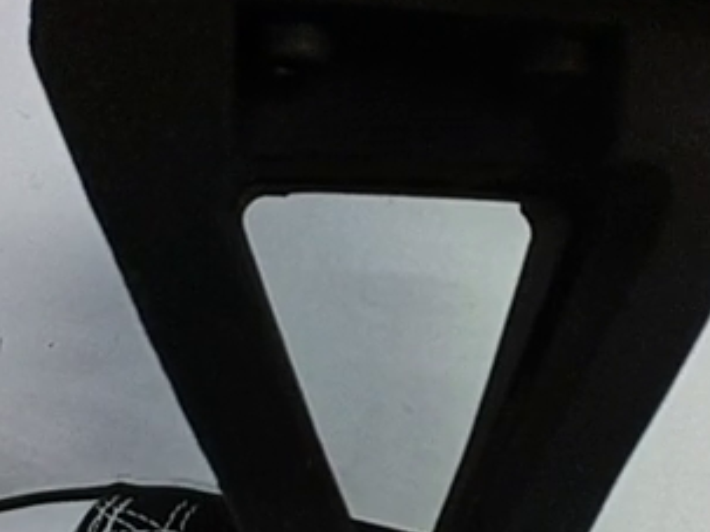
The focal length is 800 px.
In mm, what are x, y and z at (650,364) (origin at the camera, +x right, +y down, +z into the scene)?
(24, 8, 63)

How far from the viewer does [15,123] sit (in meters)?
0.351

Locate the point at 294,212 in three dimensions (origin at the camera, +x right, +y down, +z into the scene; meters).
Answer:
(-0.018, -0.016, 0.242)

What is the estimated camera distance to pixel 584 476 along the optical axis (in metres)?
0.066

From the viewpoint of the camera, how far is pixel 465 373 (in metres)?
0.185

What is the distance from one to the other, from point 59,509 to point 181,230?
12.1cm

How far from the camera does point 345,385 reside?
0.632 ft

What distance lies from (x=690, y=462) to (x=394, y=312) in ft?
0.274

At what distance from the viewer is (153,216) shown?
0.054 metres

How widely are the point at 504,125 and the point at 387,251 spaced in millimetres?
159

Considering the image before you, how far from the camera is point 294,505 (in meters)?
0.063

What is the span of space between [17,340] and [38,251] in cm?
4.2

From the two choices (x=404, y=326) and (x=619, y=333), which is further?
(x=404, y=326)

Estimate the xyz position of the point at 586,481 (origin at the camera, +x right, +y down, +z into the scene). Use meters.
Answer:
(0.020, 0.019, 0.066)

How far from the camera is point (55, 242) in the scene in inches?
10.77

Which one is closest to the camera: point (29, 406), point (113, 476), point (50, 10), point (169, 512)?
point (50, 10)

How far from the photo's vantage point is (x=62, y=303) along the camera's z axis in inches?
9.82

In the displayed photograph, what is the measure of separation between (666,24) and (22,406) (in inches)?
8.61

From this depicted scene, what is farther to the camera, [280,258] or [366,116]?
[280,258]

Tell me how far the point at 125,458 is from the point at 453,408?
87 millimetres

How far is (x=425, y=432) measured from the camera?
0.581ft

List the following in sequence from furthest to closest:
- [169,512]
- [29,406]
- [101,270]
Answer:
[101,270] > [29,406] > [169,512]

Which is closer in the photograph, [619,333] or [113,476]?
[619,333]
